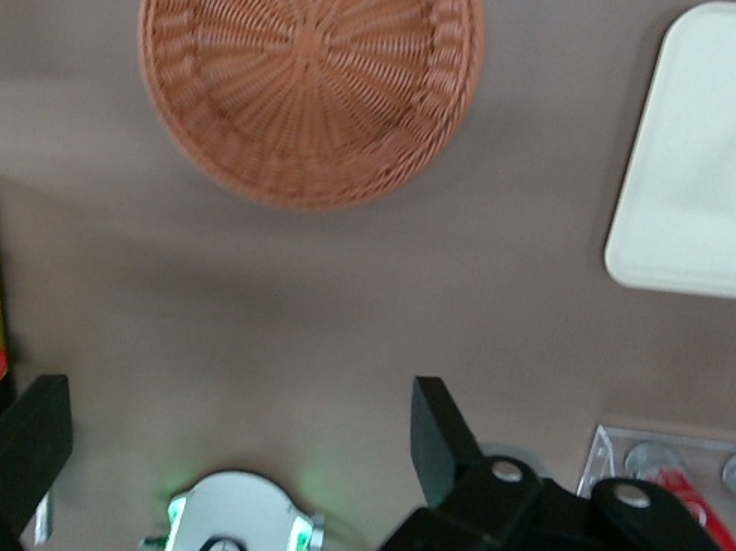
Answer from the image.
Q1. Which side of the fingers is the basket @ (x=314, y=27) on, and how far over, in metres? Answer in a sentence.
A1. Seen from the wrist camera, the basket @ (x=314, y=27) is offset from the fingertips by 0.037 m to the right.

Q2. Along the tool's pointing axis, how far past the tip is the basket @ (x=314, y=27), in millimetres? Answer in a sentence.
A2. Looking down the gripper's axis, the fingertips are behind the basket @ (x=314, y=27) by 399 mm.

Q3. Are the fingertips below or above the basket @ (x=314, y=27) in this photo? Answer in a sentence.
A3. In the photo, the fingertips are below the basket @ (x=314, y=27).

